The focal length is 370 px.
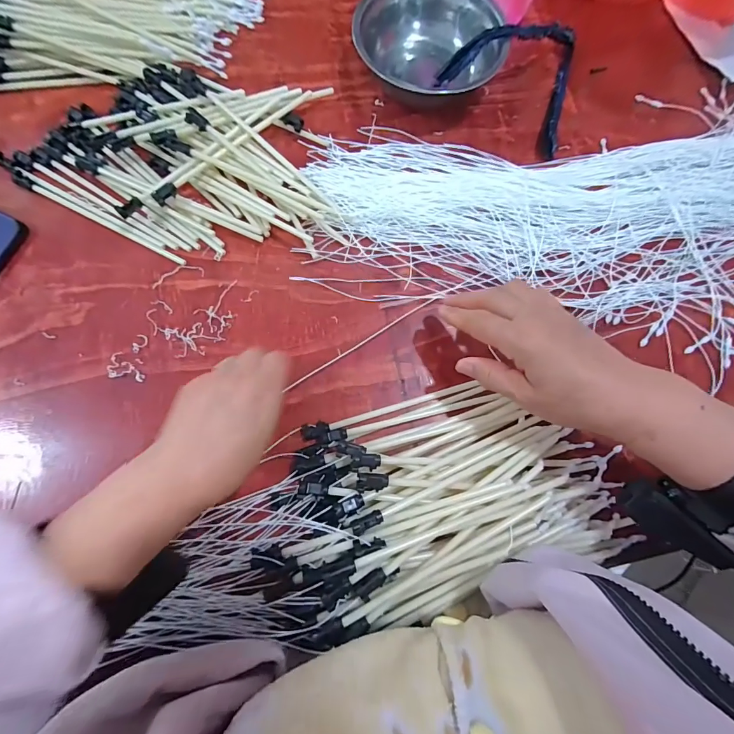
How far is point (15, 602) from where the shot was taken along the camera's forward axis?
17.8 centimetres

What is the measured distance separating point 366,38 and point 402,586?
0.540 meters

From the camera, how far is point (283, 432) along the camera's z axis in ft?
1.111

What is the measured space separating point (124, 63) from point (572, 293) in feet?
1.784

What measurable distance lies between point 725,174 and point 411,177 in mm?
342

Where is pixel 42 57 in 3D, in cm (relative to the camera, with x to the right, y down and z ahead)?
(-34.6, -33.0, 39.7)

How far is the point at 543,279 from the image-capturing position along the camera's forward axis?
374mm

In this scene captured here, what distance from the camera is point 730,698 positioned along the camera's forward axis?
0.153 meters

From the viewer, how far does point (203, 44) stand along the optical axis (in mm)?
432

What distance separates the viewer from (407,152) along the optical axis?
405mm

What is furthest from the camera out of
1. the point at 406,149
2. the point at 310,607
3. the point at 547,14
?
the point at 547,14

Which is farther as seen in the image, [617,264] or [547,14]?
[547,14]

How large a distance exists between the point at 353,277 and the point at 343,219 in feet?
0.203

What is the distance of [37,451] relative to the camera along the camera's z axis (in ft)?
1.079

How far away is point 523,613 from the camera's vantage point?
0.756 ft

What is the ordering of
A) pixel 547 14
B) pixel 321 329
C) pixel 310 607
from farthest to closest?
pixel 547 14
pixel 321 329
pixel 310 607

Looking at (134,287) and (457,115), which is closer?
(134,287)

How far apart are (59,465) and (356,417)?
0.261m

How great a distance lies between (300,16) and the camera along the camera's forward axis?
0.459 m

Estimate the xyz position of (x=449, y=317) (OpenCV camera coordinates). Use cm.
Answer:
(6.7, -4.0, 30.3)

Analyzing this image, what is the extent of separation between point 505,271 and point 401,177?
0.146 metres

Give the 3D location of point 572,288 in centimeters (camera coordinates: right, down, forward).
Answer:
(20.8, -8.0, 37.8)
